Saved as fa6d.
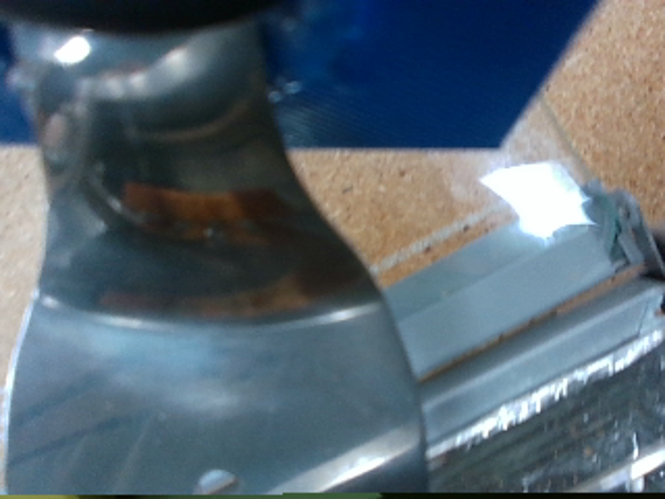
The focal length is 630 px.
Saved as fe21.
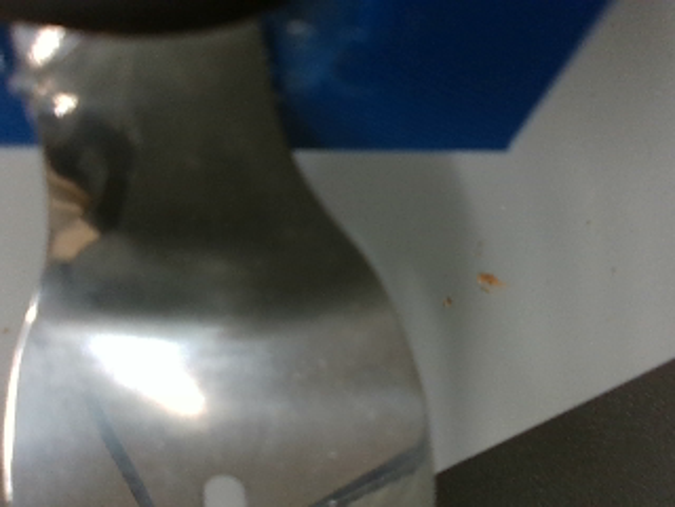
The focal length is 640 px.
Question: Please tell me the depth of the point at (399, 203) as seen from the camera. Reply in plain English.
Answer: Seen from the camera, the point at (399, 203) lies at a depth of 12.5 cm.

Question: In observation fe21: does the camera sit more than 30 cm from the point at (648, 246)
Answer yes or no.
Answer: no

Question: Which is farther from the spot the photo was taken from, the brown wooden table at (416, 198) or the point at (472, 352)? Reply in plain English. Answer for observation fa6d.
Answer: Between the brown wooden table at (416, 198) and the point at (472, 352), the more distant from the lens is the brown wooden table at (416, 198).

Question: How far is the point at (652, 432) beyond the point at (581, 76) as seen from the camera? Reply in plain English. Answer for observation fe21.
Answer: The additional distance from the camera to the point at (652, 432), beyond the point at (581, 76), is 20.5 cm.

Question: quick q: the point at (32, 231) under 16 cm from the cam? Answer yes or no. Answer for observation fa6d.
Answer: no

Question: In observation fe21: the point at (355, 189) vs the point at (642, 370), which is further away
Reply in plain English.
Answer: Looking at the point at (355, 189) and the point at (642, 370), the one further back is the point at (642, 370).

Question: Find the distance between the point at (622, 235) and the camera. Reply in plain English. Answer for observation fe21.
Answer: The point at (622, 235) is at a depth of 13.3 cm.

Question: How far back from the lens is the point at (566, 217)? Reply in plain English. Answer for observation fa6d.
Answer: In camera coordinates, the point at (566, 217) has a depth of 15.6 cm.

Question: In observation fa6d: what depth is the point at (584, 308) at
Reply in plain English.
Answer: The point at (584, 308) appears at a camera distance of 14.7 cm.

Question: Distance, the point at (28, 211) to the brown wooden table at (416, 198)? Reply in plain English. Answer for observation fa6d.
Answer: As the crow flies, the point at (28, 211) to the brown wooden table at (416, 198) is 13.2 cm.

